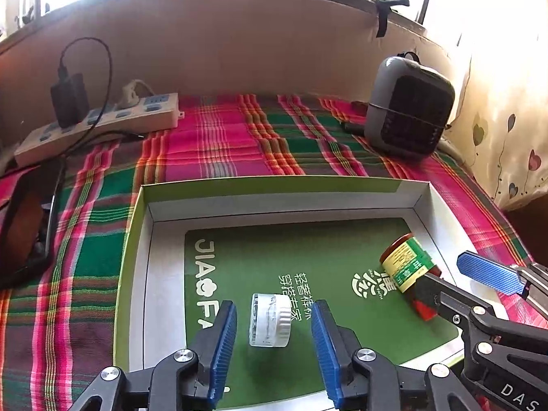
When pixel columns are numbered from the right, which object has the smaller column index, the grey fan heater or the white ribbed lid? The grey fan heater.
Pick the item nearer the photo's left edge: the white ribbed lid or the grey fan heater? The white ribbed lid.
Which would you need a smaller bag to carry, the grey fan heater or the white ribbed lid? The white ribbed lid.
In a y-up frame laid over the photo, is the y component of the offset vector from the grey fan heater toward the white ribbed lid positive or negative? Negative.
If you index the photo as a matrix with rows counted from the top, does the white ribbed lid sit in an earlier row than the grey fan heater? No.
